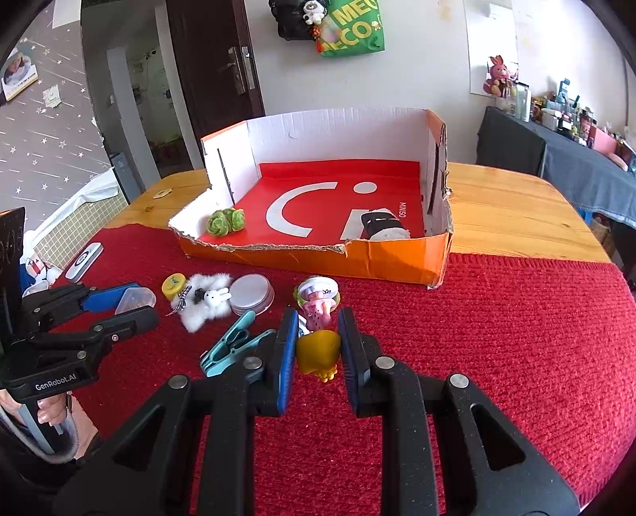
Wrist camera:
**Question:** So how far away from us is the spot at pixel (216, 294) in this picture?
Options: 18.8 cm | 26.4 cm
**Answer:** 18.8 cm

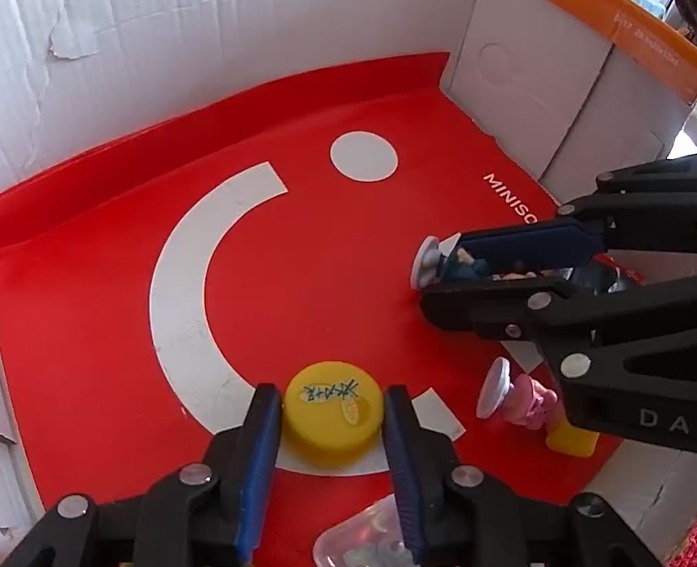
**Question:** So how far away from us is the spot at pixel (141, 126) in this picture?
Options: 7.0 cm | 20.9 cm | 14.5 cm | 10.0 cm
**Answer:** 14.5 cm

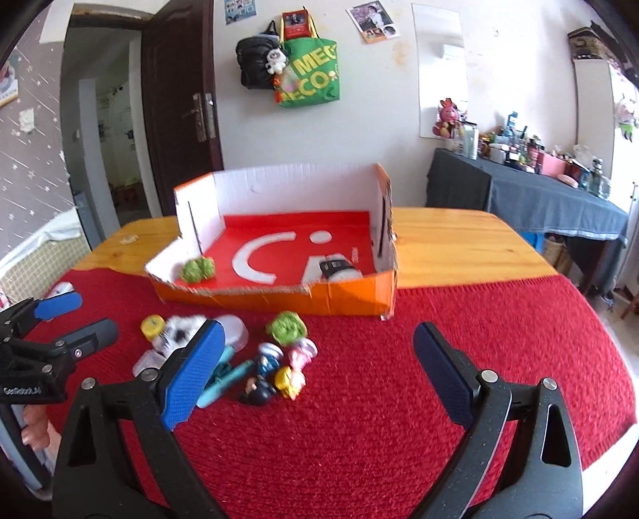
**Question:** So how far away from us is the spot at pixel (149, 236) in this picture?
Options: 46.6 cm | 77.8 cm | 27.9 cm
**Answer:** 46.6 cm

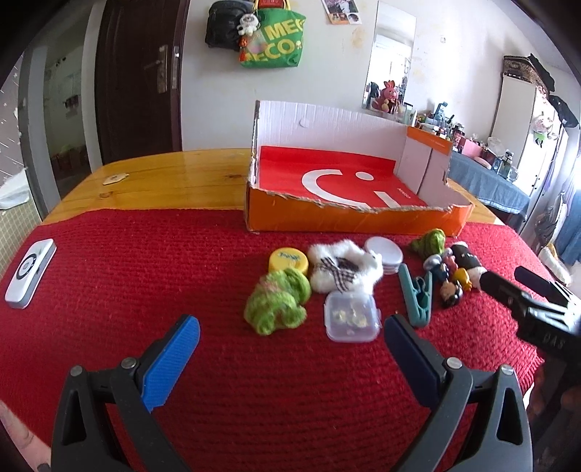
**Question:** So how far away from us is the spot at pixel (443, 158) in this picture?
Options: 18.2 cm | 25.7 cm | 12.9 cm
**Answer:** 25.7 cm

